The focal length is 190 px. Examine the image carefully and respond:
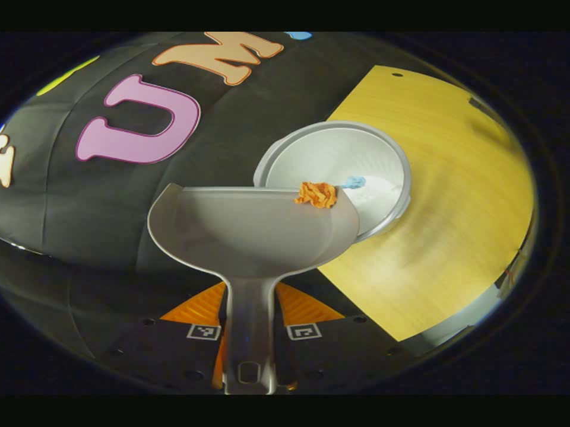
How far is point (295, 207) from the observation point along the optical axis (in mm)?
173

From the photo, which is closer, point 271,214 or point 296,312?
point 296,312

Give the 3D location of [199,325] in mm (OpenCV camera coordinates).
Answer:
(-35, 57, 64)

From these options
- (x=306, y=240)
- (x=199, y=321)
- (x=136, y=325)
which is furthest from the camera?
(x=306, y=240)

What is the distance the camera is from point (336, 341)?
0.06m

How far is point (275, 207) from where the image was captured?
0.561ft

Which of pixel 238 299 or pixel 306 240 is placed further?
pixel 306 240

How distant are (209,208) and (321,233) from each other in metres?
0.10

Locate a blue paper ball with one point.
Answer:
[354, 181]

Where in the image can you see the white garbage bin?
(347, 155)

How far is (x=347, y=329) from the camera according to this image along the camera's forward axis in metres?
0.07

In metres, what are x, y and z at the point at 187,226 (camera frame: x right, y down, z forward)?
(-0.085, 0.013, 0.150)

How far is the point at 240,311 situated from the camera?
9.3cm

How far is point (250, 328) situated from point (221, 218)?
0.11 metres

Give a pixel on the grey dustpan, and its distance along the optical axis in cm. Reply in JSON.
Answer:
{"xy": [246, 228], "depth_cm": 15.7}

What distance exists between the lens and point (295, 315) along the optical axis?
0.287 ft

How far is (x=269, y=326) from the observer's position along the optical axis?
3.43 inches

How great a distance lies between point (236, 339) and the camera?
79 millimetres

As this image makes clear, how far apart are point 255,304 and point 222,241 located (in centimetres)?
7.0

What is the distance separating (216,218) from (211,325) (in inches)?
4.23

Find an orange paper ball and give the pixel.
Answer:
[317, 194]
